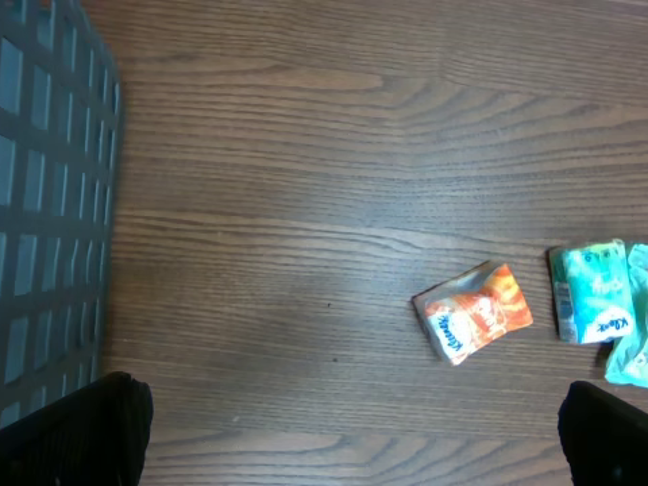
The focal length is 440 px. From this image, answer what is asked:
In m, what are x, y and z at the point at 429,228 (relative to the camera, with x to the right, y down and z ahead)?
(0.085, -0.011, 0.345)

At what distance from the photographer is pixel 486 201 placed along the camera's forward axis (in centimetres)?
34.7

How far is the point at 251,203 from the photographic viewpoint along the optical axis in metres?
0.34

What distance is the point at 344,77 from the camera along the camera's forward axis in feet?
1.14

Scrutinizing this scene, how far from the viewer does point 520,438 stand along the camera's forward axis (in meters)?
0.34

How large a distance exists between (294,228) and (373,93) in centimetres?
12.4

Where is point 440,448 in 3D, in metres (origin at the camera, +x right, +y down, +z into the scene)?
(0.092, 0.163, 0.339)

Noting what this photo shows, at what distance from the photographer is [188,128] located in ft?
1.12

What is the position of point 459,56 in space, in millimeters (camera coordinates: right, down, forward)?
(111, -153, 351)

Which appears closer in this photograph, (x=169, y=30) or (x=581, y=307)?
(x=581, y=307)

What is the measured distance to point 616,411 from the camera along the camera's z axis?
74mm

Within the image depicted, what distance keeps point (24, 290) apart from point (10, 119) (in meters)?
0.07

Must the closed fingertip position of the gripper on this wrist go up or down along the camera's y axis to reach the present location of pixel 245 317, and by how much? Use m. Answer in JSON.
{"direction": "down", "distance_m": 0.023}

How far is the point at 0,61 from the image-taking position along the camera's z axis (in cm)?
16.7

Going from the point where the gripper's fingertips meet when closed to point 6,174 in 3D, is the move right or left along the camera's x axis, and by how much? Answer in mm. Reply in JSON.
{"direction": "left", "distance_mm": 128}

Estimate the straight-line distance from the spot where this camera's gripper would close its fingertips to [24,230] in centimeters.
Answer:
16.9

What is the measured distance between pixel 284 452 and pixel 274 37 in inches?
12.67

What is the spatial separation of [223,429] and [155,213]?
0.559 ft

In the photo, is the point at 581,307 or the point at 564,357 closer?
the point at 581,307

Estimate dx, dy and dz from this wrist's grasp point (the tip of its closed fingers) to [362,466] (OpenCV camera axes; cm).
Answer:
(2.5, 13.9, 24.2)

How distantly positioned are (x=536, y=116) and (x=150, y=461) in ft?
1.33

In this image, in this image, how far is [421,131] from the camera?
0.35 meters

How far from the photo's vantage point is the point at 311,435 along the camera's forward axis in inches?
13.23

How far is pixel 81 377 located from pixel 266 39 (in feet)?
0.89
